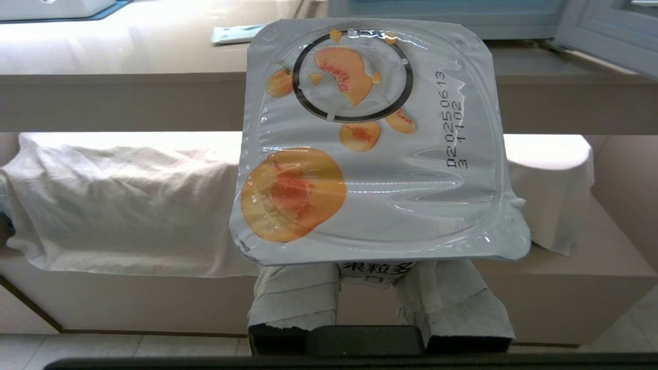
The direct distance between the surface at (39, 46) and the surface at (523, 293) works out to 118.4 cm.
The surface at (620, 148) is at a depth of 90.1 cm.
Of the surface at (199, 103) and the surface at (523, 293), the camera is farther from the surface at (523, 293).
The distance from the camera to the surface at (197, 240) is 83.4 cm.
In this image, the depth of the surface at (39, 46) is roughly 59.8 cm.
